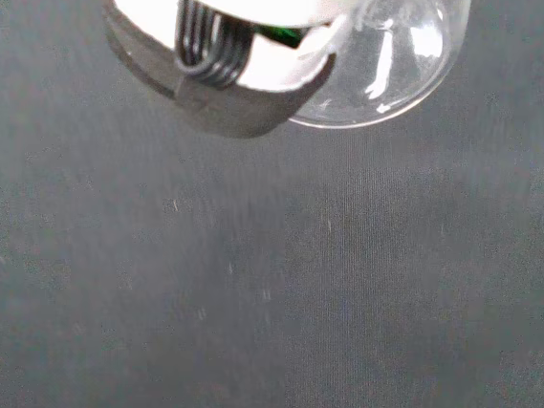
Input: From the viewpoint of this shot, is the spot at pixel (522,395) under 7 cm away?
Output: No.
Input: What is the true 3D distance from the spot at pixel (132,242) to the spot at pixel (392,150)?
Output: 9.9 cm.
Input: Find the distance between the spot at pixel (392,150) and the camera.
Output: 21.2 cm.
Input: Compute the depth of the spot at pixel (26,84) in camera coordinates.
Output: 25.9 cm.
Input: Quick one: depth of the spot at pixel (249,356)?
Output: 18.0 cm.
Input: Is the spot at pixel (132,242) located more distant from the camera compared to the spot at pixel (336,336)?
Output: Yes.
Input: Work out how far the spot at pixel (94,72) is from the camera's viewpoint.
Output: 25.7 cm.
